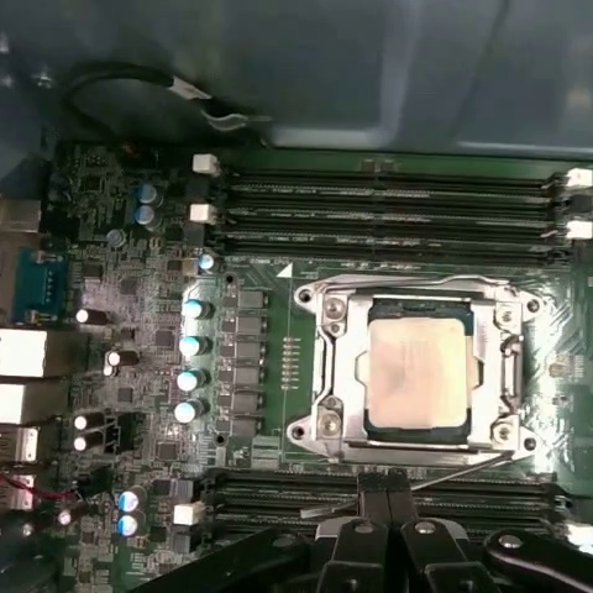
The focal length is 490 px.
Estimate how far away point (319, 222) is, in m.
0.202
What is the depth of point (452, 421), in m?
0.191
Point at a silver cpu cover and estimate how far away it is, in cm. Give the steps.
Position in the image: (402, 377)
Edge pixels: (314, 364), (522, 374)
Span in pixels = √((522 − 314)² + (374 − 364)²) = 208 px
Real span ≈ 8.3 cm
Distance = focal length × real span ÷ span in pixels = 490 × 8.3 ÷ 208 = 19.6 cm
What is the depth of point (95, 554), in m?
0.197
